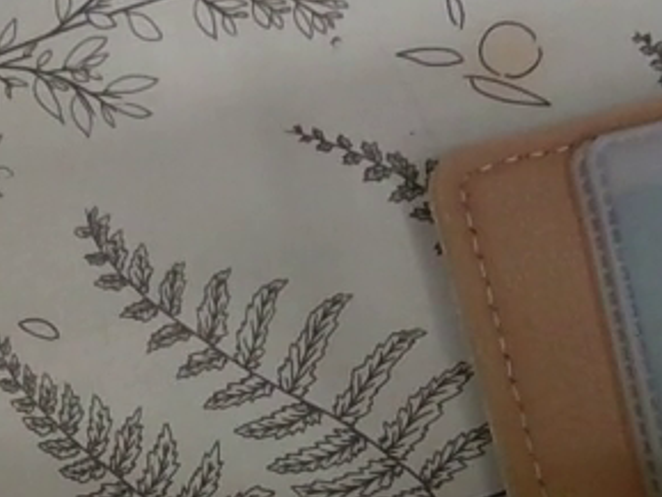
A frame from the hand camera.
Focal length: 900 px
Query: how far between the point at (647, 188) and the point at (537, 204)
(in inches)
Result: 0.5 inches
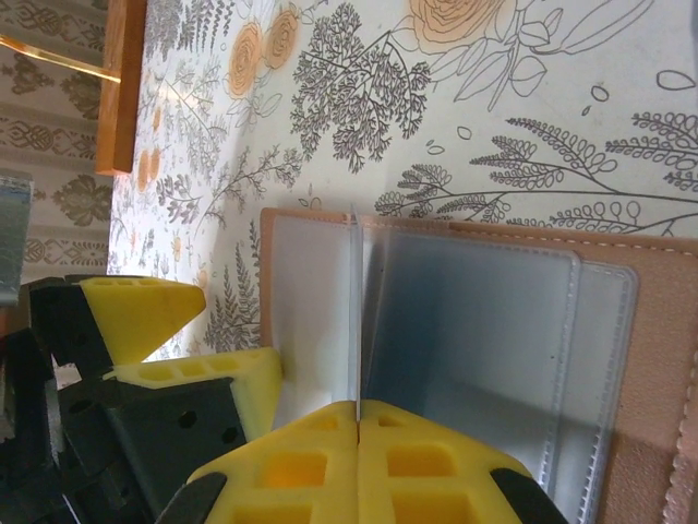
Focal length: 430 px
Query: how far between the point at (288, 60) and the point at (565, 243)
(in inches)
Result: 6.1 inches
